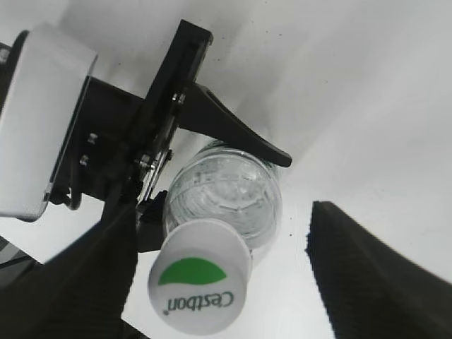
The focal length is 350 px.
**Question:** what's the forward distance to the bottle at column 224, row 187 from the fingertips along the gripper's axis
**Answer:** Roughly 0.052 metres

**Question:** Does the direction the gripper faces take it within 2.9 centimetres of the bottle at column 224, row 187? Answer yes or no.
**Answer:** Yes

